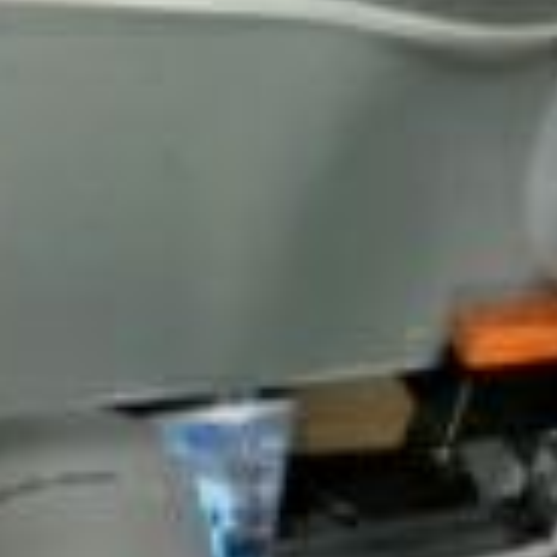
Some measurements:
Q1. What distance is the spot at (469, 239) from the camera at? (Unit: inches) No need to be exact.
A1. It's roughly 12 inches from the lens.

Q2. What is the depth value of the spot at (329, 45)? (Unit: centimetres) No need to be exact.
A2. The camera is 25 centimetres from the spot at (329, 45).

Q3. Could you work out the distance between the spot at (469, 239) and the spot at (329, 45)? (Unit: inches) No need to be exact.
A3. roughly 3 inches

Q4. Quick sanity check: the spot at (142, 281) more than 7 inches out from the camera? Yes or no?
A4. yes

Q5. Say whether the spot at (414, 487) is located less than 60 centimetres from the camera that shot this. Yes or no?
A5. no

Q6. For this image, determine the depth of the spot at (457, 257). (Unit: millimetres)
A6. Somewhere near 306 millimetres.

